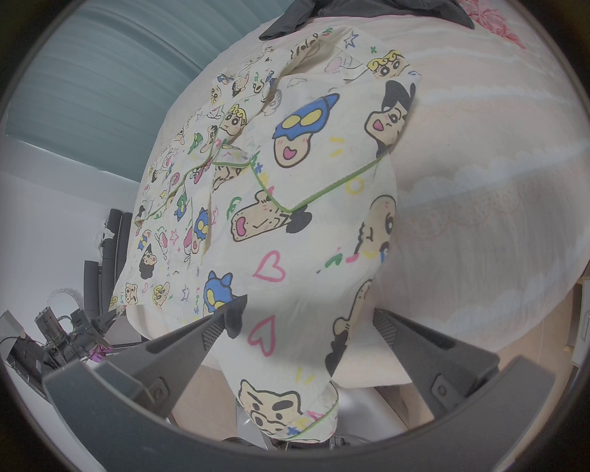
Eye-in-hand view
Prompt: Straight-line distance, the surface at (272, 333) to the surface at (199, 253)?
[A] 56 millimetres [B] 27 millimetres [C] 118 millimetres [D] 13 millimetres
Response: C

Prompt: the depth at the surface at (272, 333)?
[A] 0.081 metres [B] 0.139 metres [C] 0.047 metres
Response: A

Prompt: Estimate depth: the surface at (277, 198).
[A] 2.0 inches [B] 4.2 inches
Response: B

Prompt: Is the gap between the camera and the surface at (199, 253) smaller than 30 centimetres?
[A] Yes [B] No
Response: A

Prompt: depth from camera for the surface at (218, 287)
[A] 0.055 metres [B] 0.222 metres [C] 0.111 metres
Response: C

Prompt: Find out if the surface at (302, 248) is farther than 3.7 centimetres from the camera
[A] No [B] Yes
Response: B

